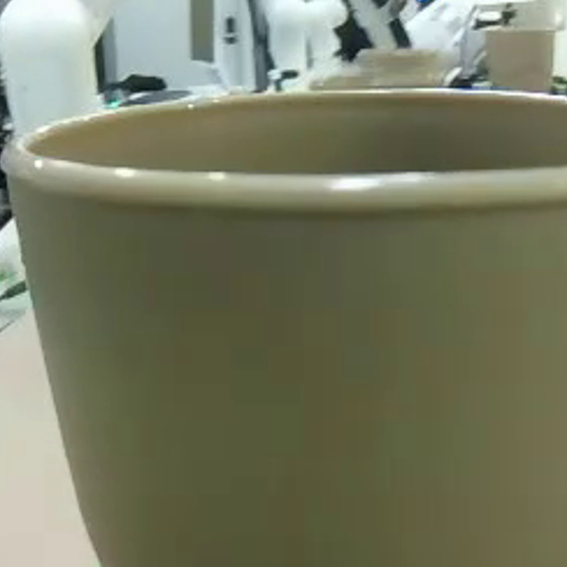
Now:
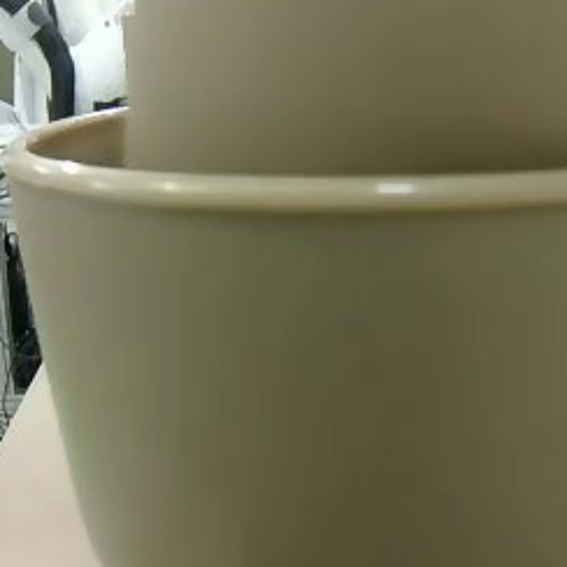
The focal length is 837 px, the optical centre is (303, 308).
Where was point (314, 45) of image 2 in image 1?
out of view
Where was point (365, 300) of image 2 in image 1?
moved
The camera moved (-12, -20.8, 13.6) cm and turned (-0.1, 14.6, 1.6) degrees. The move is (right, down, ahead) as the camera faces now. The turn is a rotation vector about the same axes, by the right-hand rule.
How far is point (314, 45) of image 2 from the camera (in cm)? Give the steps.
Match in image 1: out of view, so can't triangulate
Estimated depth ≈ 6.5 cm
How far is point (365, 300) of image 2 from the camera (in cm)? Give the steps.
Match in image 1: it moved, so can't triangulate
Estimated depth ≈ 6.4 cm
